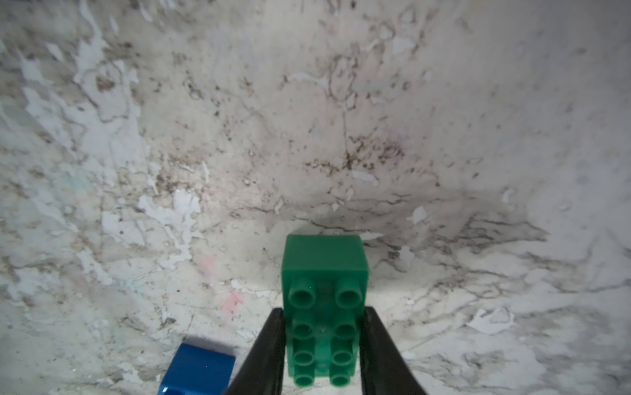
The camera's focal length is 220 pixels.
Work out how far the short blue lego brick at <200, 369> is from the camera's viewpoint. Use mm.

117 millimeters

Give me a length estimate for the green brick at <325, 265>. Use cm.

6.2 centimeters

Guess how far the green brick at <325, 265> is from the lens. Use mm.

79 millimeters

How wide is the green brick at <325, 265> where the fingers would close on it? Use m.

0.030 meters

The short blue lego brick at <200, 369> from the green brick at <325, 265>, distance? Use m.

0.098 meters

